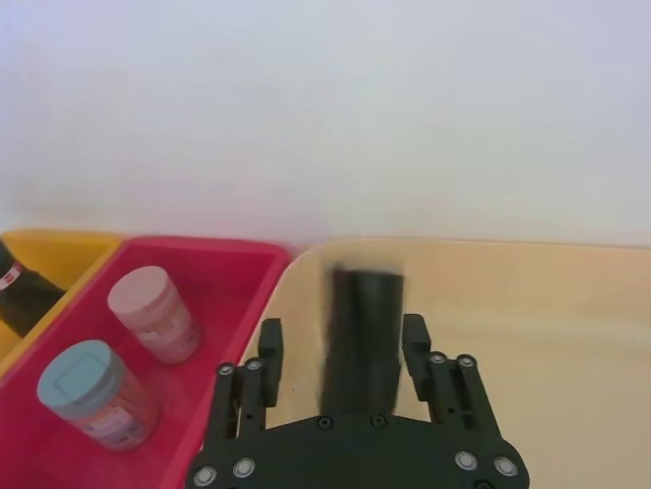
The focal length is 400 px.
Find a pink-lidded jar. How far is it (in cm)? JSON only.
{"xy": [145, 301], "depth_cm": 31.2}
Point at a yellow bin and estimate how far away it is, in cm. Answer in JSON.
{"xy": [66, 257], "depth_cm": 43.2}
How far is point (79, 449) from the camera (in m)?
0.310
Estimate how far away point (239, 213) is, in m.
0.355
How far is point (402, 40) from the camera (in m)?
0.211
